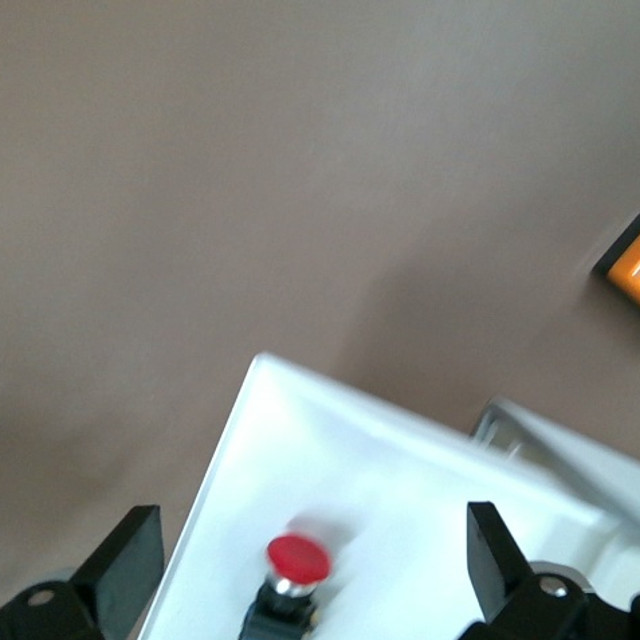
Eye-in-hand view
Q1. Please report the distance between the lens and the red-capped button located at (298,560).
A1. ~28.8 centimetres

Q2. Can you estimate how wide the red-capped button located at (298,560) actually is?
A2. ~3.7 centimetres

